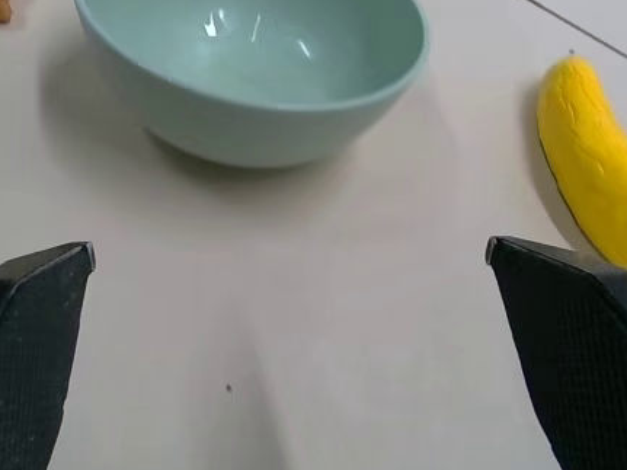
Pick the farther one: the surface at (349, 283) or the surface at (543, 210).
The surface at (543, 210)
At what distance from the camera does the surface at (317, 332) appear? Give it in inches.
About 7.7 inches
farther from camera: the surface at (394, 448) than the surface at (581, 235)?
No
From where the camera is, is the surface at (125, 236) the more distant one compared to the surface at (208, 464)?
Yes
